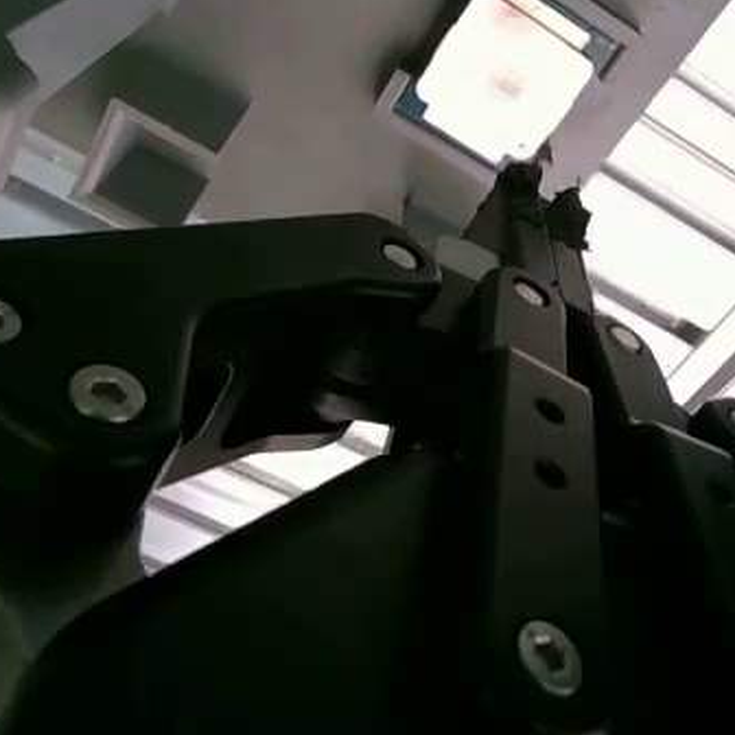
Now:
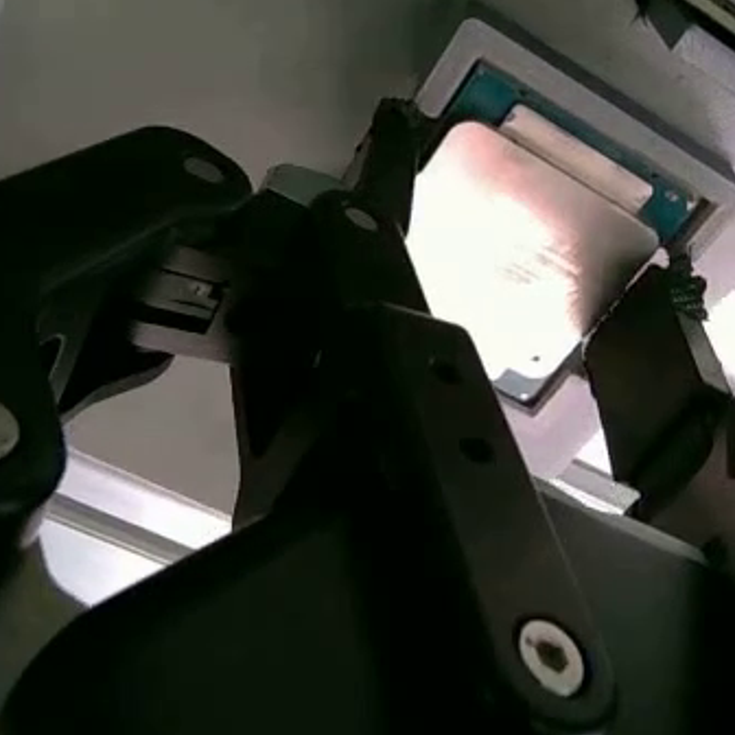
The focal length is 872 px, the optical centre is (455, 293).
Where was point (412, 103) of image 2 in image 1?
out of view
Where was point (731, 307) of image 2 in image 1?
[641, 127]
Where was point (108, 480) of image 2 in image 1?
hidden
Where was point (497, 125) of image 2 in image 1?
out of view
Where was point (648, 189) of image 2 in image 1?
[588, 36]
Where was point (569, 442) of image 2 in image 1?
hidden
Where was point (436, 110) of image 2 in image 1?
out of view
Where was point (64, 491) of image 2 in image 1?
hidden
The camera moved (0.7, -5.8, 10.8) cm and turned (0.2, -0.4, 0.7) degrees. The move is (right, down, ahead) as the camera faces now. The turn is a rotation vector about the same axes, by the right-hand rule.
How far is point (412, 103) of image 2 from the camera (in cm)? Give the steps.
In image 1: out of view, so can't triangulate
Depth by eye ~ 14.3 cm
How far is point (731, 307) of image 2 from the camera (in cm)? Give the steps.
In image 1: (641, 127)
Lens distortion: small
With the camera's turn undone = (641, 127) rotated by (-0.2, 0.4, -0.7) degrees = (645, 128)
Parallax in y = 128 - 307 = -179 px
Pixels from centre = 128 - 293 = -165 px
Depth = (focal length * move down - pixels from centre * move ahead) / parallax = (872 * (-5.8) - (-165) * 10.8) / (-179) = (-5057.6 - (-1782)) / (-179) = -3275.6 / (-179) = 18.3 cm
